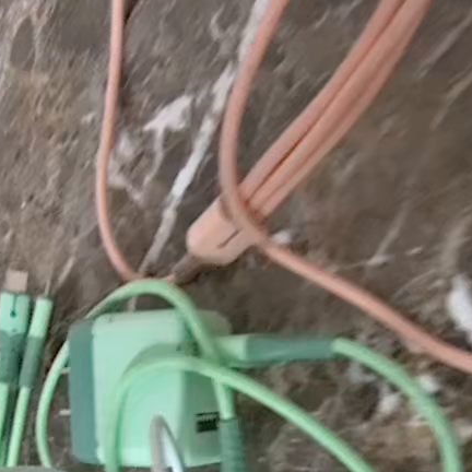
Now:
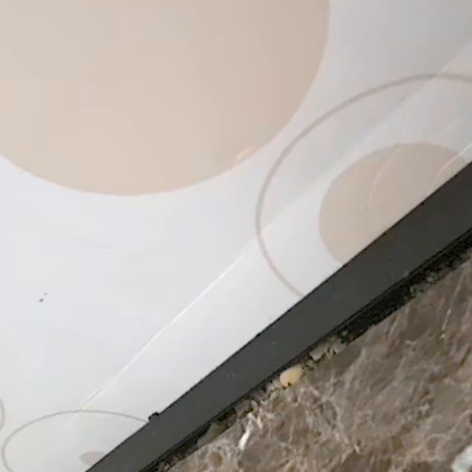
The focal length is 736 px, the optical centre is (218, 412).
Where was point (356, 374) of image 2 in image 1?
out of view
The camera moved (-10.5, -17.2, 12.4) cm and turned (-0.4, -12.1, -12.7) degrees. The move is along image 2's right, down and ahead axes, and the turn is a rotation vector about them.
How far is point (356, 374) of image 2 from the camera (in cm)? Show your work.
Same point in image 1: out of view, so can't triangulate
Estimated depth ≈ 25.0 cm
